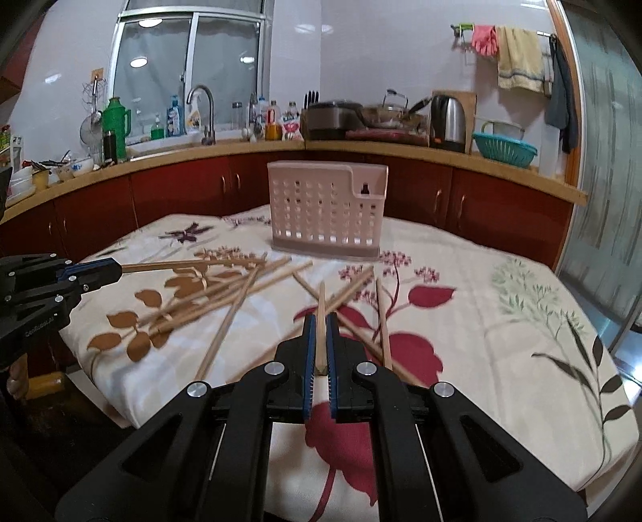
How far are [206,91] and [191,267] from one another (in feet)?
3.931

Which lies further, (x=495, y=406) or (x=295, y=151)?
(x=295, y=151)

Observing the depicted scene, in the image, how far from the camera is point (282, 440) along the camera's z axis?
5.59 inches

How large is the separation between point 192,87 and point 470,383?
6.104 ft

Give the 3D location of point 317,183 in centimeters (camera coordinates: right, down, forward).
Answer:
(-0.6, -11.0, 35.4)

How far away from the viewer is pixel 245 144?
905 millimetres

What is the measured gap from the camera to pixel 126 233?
2.325ft

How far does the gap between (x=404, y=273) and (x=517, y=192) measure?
467mm

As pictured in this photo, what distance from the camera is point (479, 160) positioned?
1.791ft

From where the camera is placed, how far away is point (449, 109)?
686 mm

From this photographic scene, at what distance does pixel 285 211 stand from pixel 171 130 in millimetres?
1257

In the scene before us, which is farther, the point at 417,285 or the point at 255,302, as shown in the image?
the point at 417,285

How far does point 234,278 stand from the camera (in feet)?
1.119

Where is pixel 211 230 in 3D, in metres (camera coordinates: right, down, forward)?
(-0.247, -0.063, 0.514)

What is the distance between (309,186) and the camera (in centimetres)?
36.0

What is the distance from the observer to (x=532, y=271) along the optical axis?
0.364 m

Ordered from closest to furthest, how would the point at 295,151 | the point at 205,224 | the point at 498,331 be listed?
the point at 498,331, the point at 205,224, the point at 295,151
